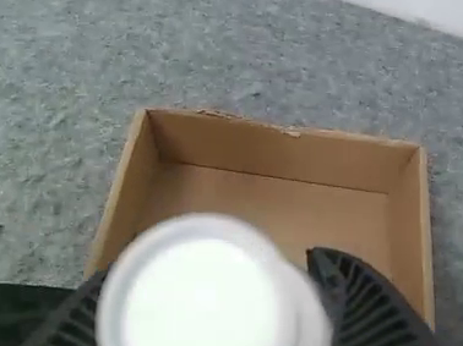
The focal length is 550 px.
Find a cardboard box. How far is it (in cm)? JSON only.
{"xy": [316, 187], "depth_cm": 42.0}
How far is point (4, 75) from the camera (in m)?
0.45
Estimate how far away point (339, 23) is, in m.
0.53
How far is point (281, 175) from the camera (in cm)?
41.9
